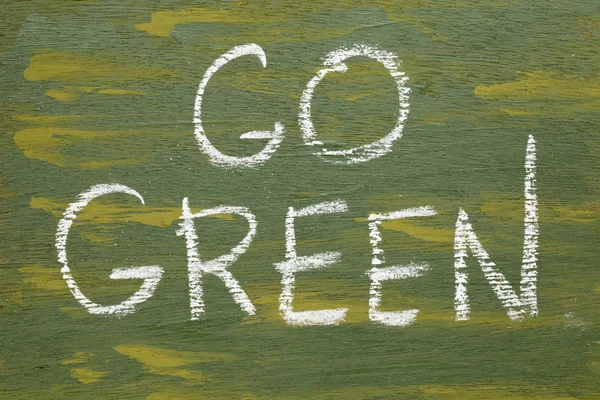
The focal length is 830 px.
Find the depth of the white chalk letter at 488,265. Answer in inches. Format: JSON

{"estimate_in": 21.4}

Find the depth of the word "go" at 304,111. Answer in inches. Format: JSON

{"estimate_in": 21.4}

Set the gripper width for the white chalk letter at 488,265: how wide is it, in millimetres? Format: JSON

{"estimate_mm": 56}

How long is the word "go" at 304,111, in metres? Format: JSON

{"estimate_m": 0.139}

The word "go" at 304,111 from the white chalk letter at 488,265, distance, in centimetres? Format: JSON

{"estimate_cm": 15.6}

